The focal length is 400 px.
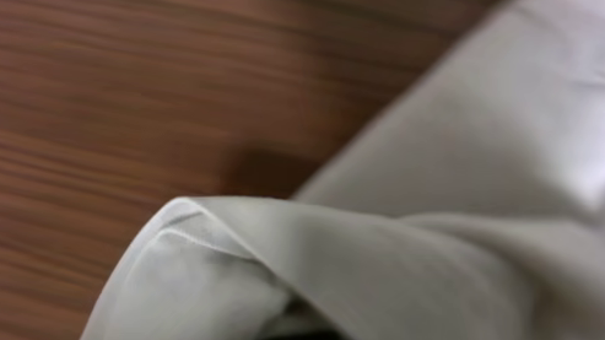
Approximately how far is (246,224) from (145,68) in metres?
0.06

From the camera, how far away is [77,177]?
11.5 cm

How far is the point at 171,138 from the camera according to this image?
0.12 metres

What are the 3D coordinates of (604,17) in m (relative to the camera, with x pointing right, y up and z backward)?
(0.086, 0.043, -0.116)

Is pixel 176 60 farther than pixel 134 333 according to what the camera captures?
Yes

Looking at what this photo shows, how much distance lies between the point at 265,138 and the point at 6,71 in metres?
0.09

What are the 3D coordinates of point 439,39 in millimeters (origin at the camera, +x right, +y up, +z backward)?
(40, 38, -119)

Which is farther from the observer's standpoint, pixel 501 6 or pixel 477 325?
pixel 501 6

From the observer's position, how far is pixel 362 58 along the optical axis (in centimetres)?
11.9

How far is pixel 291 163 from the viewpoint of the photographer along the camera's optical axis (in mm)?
112

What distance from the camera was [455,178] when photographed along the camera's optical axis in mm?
109

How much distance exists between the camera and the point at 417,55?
0.12 meters

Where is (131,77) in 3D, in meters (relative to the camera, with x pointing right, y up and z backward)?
(-0.052, 0.028, -0.123)

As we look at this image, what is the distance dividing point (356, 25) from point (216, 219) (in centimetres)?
7.1

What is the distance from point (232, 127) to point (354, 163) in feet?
0.12

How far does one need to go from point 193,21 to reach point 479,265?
11.0 cm

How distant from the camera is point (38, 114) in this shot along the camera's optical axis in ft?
0.40

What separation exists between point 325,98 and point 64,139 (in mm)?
79

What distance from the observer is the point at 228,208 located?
10.8 centimetres

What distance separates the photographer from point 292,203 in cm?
10.8
